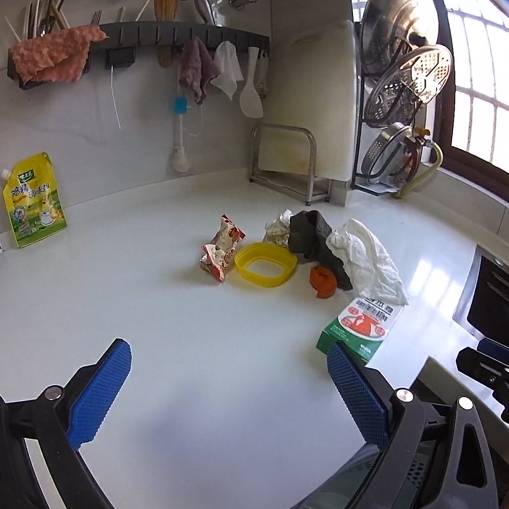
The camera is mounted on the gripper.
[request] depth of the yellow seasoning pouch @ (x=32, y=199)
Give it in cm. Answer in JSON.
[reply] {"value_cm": 37.8}
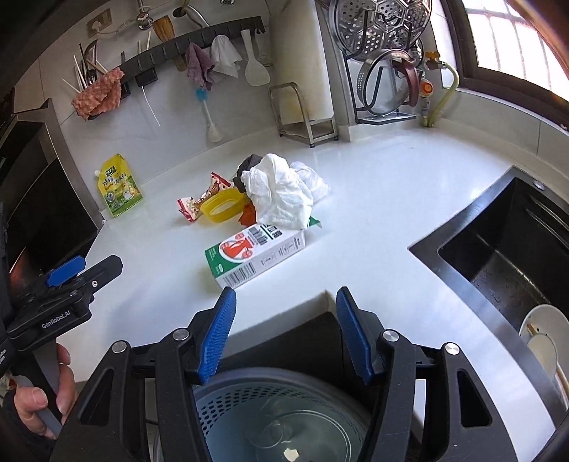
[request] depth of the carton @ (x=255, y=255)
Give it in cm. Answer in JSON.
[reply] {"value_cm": 20.8}
